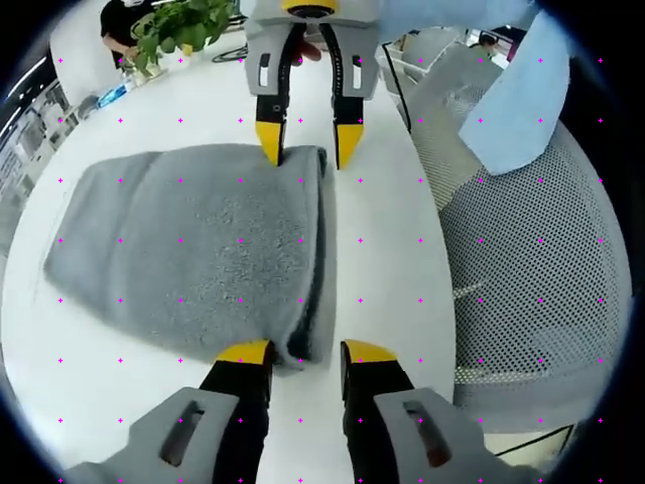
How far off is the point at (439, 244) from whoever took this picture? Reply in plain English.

Looks like 16.1 cm.

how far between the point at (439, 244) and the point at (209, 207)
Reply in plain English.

My estimate is 18.9 cm.

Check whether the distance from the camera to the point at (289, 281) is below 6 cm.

no

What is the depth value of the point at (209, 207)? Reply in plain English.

It's 14.6 cm away.

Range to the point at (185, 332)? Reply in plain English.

Maybe 10.8 cm.

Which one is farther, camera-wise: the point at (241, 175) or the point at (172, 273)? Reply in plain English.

It's the point at (241, 175).

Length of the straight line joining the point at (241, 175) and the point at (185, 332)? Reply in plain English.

About 12.4 cm, straight-line.

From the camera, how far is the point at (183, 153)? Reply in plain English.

Somewhere near 17.2 cm.

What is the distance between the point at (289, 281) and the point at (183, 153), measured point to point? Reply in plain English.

Estimated: 17.0 cm.

